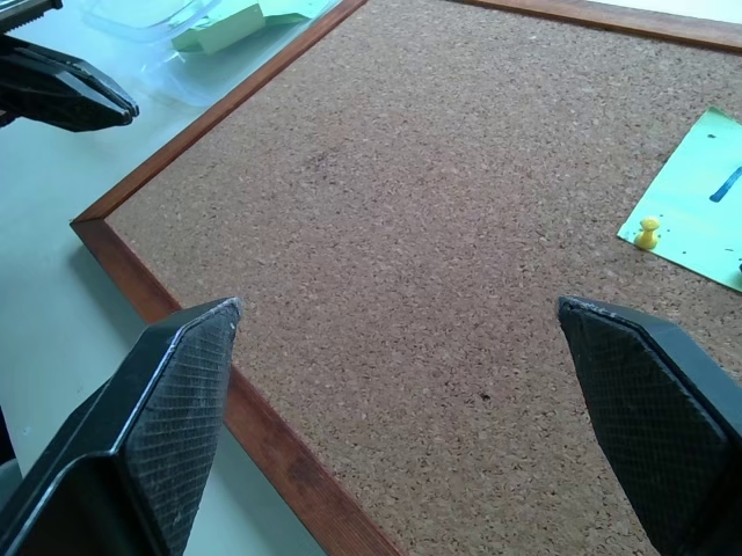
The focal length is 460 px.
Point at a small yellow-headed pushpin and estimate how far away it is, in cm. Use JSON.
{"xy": [647, 238], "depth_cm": 17.1}
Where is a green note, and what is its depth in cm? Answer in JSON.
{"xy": [693, 196], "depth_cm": 17.8}
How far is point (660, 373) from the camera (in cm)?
6.8
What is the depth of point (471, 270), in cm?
19.0
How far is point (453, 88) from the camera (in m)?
0.257
